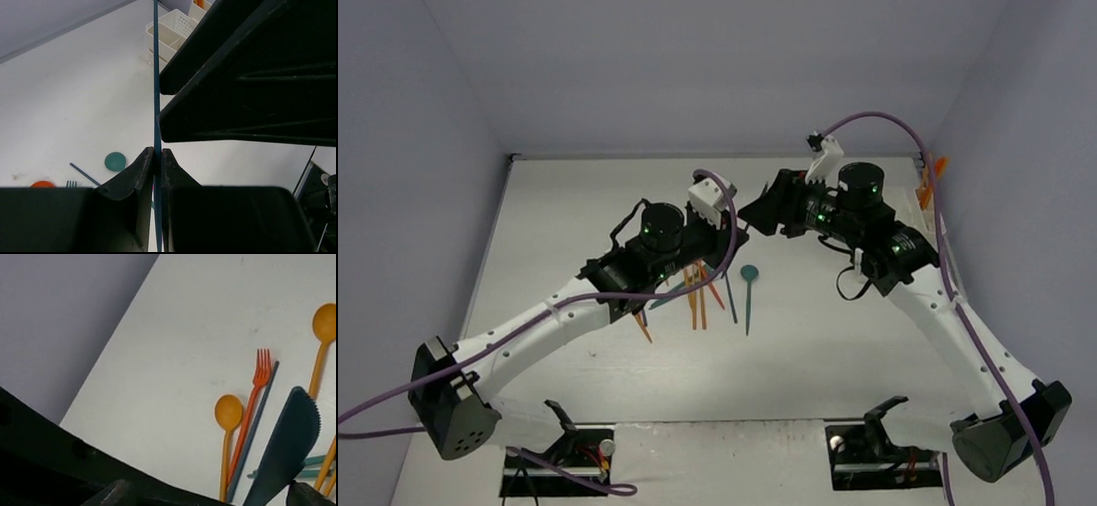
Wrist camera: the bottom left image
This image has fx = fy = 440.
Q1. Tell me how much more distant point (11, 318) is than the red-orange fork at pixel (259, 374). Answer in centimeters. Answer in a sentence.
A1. The depth gap between the red-orange fork at pixel (259, 374) and the farther point (11, 318) is 17.7 cm.

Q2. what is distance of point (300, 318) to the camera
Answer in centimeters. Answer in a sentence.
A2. In camera coordinates, point (300, 318) has a depth of 55.9 cm.

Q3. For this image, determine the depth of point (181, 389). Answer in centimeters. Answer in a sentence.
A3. In camera coordinates, point (181, 389) has a depth of 64.3 cm.

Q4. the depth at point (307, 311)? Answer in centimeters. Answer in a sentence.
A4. Relative to the camera, point (307, 311) sits at a depth of 55.7 cm.

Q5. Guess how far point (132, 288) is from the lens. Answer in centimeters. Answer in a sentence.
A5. Relative to the camera, point (132, 288) sits at a depth of 84.2 cm.

